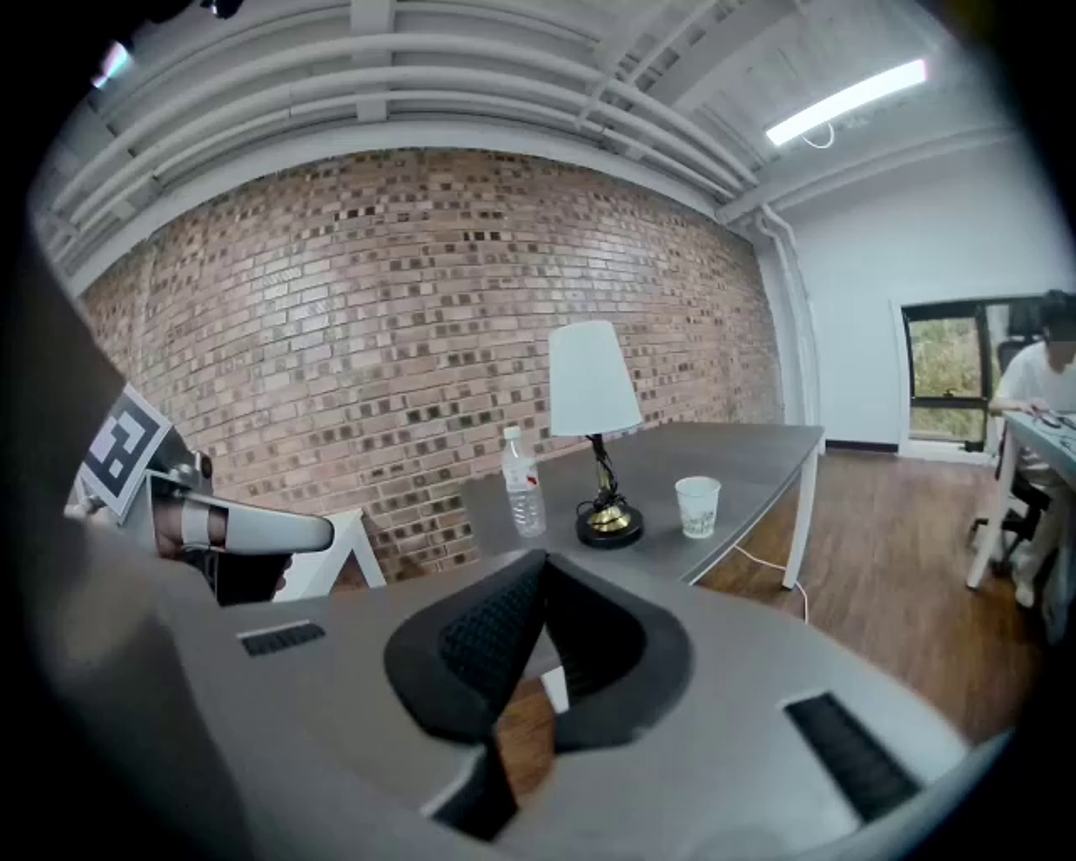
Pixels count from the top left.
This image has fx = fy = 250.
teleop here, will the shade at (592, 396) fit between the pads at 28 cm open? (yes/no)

Yes

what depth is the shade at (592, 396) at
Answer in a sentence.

The shade at (592, 396) is at a depth of 14.5 in.

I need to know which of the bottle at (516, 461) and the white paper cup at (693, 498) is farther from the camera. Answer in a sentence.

Ranking the bottle at (516, 461) and the white paper cup at (693, 498) by depth, the farther comes out as the bottle.

